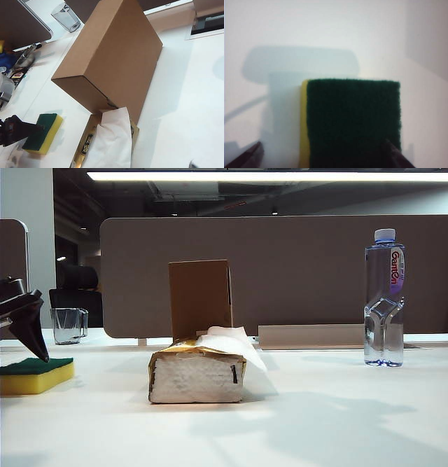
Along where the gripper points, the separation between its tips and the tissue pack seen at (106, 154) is 19.4 cm.
